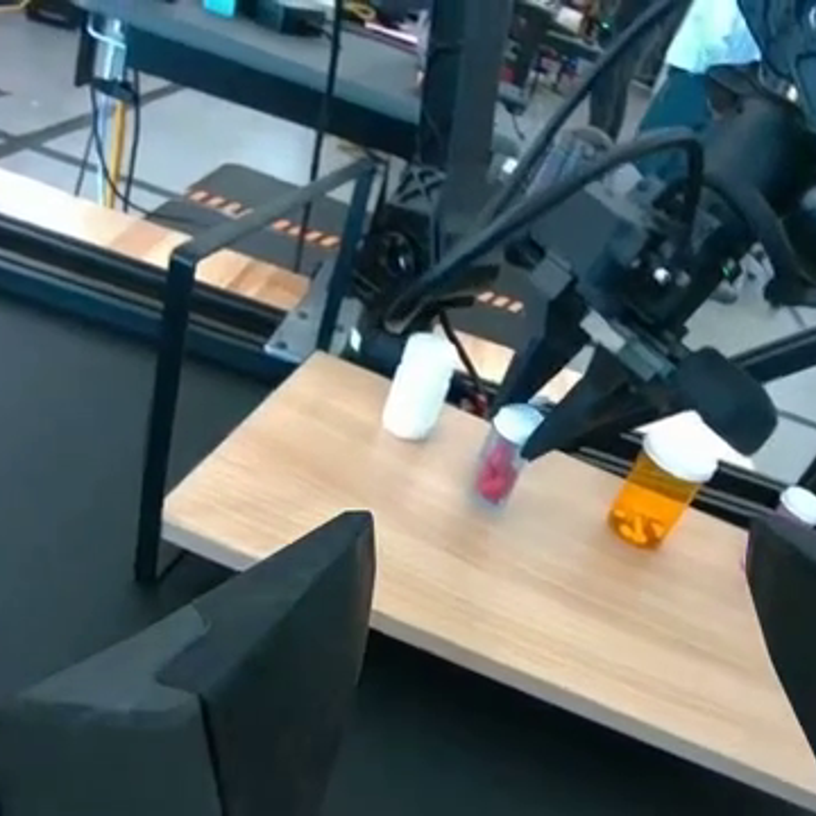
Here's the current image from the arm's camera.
**Which horizontal direction must the white cap located at (681, 443) itself travel to be centred in the picture?**
left

**To get to the white cap located at (681, 443), must the white bottle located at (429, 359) move right or left in the picture?**
right

**Would the gripper fingertips overshoot the white bottle given a forward move of 10 cm?**
no

